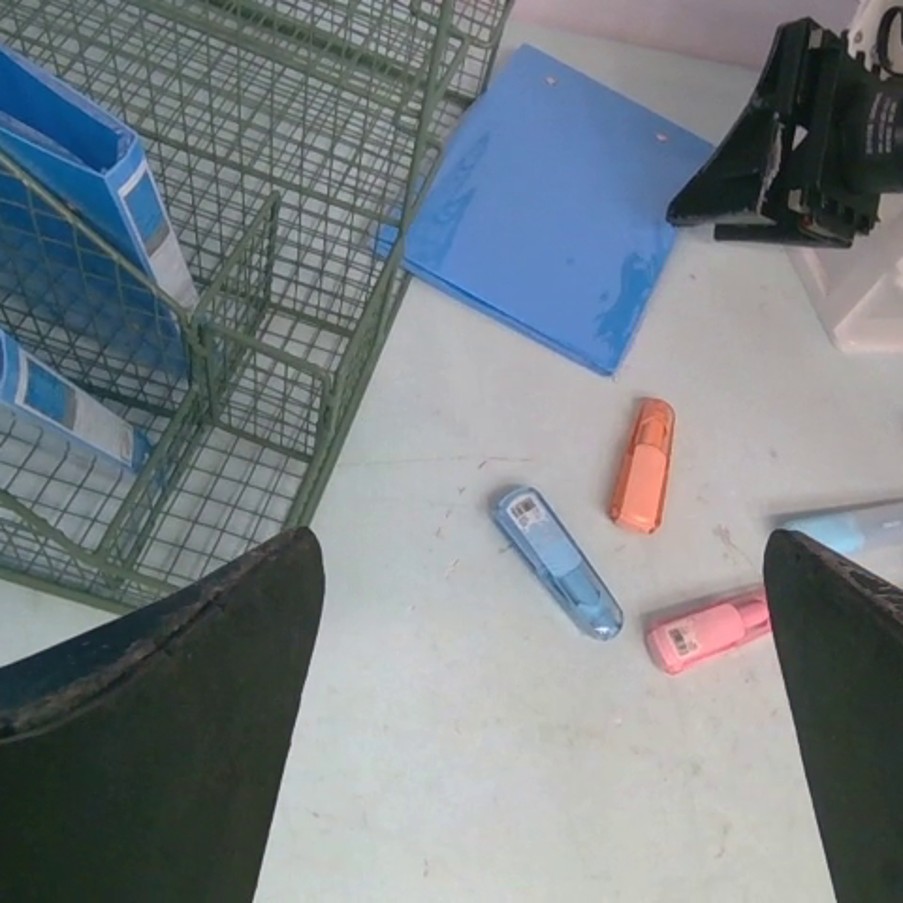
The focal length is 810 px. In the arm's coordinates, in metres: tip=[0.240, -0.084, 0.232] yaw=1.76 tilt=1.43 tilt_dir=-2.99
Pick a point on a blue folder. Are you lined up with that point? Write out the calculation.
Blue folder: at (538, 234)
Where the gripper would land if lowered vertically: (390, 769)
Error right in the picture: about 0.059 m
Error up in the picture: about 0.315 m
Picture right, in the arm's axes = (cos(yaw), sin(yaw)) = (cos(1.76), sin(1.76)) = (-0.188, 0.982)
Picture up, in the arm's axes = (-sin(yaw), cos(yaw)) = (-0.982, -0.188)
Move = error right * picture right + error up * picture up = 0.059 * (-0.188, 0.982) + 0.315 * (-0.982, -0.188) = (-0.320, -0.001) m
Target = tip + move = (0.240, -0.084) + (-0.320, -0.001) = (-0.080, -0.085) m
Distance to move = sqrt((-0.320)^2 + (-0.001)^2) = 0.320 m
Lined up (within 0.02 m)? 0.320 >= 0.02, so no
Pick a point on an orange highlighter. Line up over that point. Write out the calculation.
Orange highlighter: at (644, 469)
Where the gripper would land if lowered vertically: (390, 769)
Error right in the picture: about 0.118 m
Error up in the picture: about 0.155 m
Picture right, in the arm's axes = (cos(yaw), sin(yaw)) = (cos(1.76), sin(1.76)) = (-0.188, 0.982)
Picture up, in the arm's axes = (-sin(yaw), cos(yaw)) = (-0.982, -0.188)
Move = error right * picture right + error up * picture up = 0.118 * (-0.188, 0.982) + 0.155 * (-0.982, -0.188) = (-0.174, 0.087) m
Target = tip + move = (0.240, -0.084) + (-0.174, 0.087) = (0.066, 0.003) m
Distance to move = sqrt((-0.174)^2 + 0.087^2) = 0.195 m
Lined up before the move (within 0.02 m)? 0.195 >= 0.02, so no
